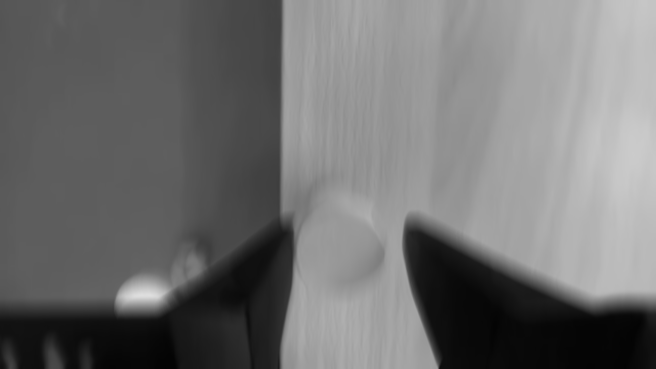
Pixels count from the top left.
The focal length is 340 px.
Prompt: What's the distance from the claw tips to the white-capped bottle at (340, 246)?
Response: 0.8 cm

